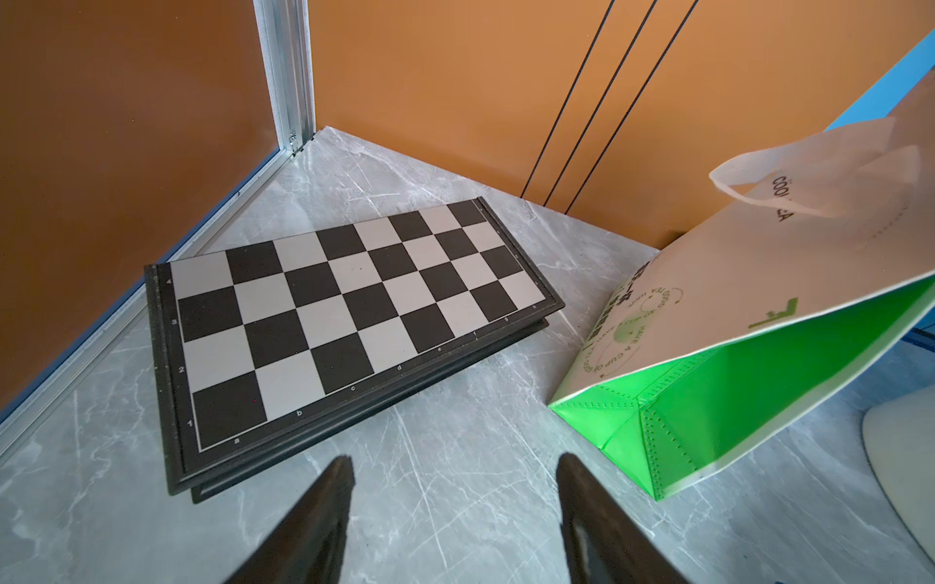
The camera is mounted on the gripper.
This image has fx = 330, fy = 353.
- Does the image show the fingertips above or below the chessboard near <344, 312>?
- below
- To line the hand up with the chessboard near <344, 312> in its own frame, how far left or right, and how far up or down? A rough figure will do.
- left 9 cm and down 5 cm
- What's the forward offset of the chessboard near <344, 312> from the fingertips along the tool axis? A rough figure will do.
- 16 cm
